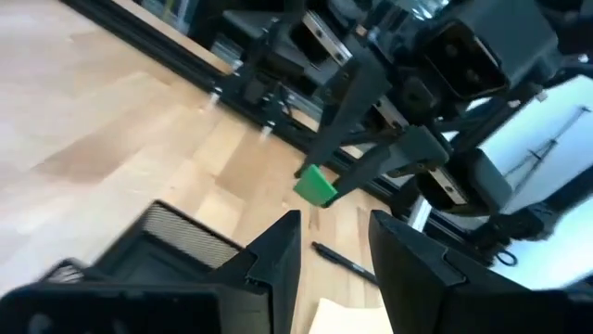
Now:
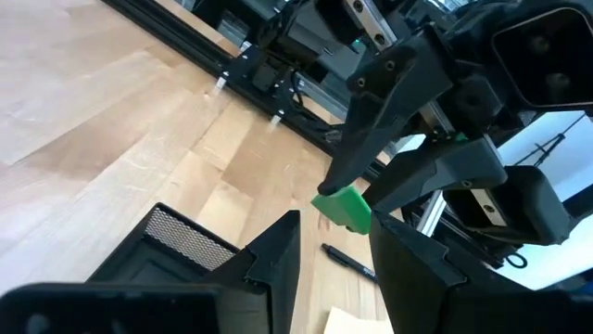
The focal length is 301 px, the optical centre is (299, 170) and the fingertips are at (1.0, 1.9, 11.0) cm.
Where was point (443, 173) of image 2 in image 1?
[396, 157]
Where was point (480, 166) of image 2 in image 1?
[426, 149]
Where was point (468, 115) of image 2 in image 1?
[413, 109]
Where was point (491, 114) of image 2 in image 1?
[429, 106]
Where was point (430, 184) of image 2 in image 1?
[386, 166]
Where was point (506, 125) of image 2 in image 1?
[449, 117]
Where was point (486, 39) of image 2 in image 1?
[418, 48]
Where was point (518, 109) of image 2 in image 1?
[453, 101]
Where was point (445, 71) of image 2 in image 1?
[386, 77]
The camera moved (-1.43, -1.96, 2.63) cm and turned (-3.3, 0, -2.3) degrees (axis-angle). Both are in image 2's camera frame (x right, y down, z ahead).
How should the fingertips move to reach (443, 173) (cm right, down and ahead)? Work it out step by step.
Same point in image 1: (396, 157)
Lens distortion: small
Without the rotation = (396, 157) rotated by (3.3, 0, 2.3) degrees = (397, 144)
Disparity in x = 397 - 443 = -46 px
Pixels from centre = 397 - 299 = 98 px
Depth = (focal length * move right - pixels from centre * move ahead) / disparity = (301 * (-1.43) - 98 * 2.63) / (-46) = (-430.43 - 257.74) / (-46) = -688.17 / (-46) = 15.0 cm
Right of the camera = (x - centre x) * depth / focal length = (443 - 299) * 15.0 / 301 = 7.2 cm
Down from the camera = (y - centre y) * depth / focal length = (173 - 170) * 15.0 / 301 = 0.1 cm
From the fingertips = (right, down, depth) - fingertips = (7.2, 0.1, 15.0) - (1.0, 1.9, 11.0) = (6.2, -1.8, 4.0) cm
Between the fingers? no
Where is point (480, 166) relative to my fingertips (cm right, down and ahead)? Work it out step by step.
Same point in image 1: (426, 149)
Lens distortion: small
Without the rotation = (426, 149) rotated by (3.3, 0, 2.3) degrees = (428, 137)
Disparity in x = 428 - 480 = -52 px
Pixels from centre = 428 - 299 = 129 px
Depth = (focal length * move right - pixels from centre * move ahead) / disparity = (301 * (-1.43) - 129 * 2.63) / (-52) = (-430.43 - 339.27) / (-52) = -769.7 / (-52) = 14.8 cm
Right of the camera = (x - centre x) * depth / focal length = (480 - 299) * 14.8 / 301 = 8.9 cm
Down from the camera = (y - centre y) * depth / focal length = (166 - 170) * 14.8 / 301 = -0.2 cm
From the fingertips = (right, down, depth) - fingertips = (8.9, -0.2, 14.8) - (1.0, 1.9, 11.0) = (7.9, -2.1, 3.8) cm
Between the fingers? no
